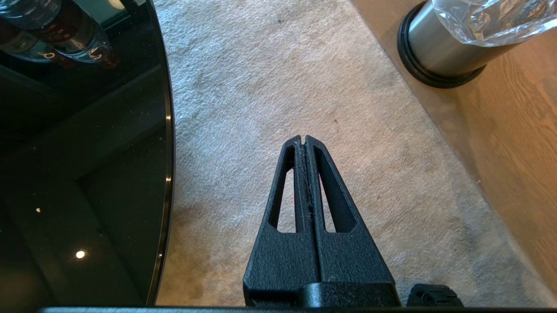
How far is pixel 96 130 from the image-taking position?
0.230 metres

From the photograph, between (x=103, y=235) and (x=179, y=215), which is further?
(x=179, y=215)

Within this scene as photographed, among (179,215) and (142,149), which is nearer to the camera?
(142,149)

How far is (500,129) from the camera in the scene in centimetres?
69.6

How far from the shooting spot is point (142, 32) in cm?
24.0

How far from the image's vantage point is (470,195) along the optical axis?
0.674m

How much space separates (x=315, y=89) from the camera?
0.694 metres

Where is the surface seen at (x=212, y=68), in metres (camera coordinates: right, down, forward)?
(-0.161, -0.230, 0.695)

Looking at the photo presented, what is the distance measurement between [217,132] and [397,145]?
0.432m

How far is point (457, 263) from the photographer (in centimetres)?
65.6

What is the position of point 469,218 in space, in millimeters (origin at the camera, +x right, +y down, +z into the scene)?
(451, 131, 669)

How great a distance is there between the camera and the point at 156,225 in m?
0.217

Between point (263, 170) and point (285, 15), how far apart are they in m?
0.392

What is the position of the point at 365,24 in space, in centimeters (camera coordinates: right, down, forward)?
(21.9, -34.9, 71.3)

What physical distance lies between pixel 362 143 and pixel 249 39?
376 mm

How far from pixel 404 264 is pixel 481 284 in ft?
0.602

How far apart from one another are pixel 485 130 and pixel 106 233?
2.664ft

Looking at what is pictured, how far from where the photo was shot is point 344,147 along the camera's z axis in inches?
26.83

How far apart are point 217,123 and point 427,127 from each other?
0.507m

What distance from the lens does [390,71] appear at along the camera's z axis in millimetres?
702
